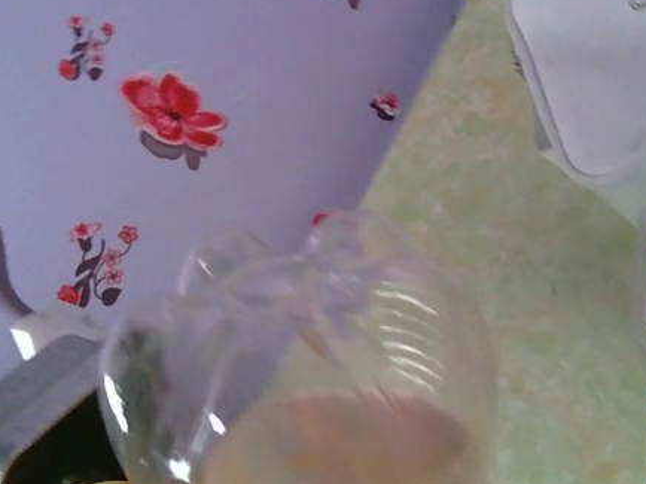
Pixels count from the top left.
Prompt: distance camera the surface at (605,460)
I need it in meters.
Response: The depth is 0.366m.

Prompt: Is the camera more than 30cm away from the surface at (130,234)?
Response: Yes

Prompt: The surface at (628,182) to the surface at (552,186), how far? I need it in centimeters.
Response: Roughly 14.8cm in a straight line.

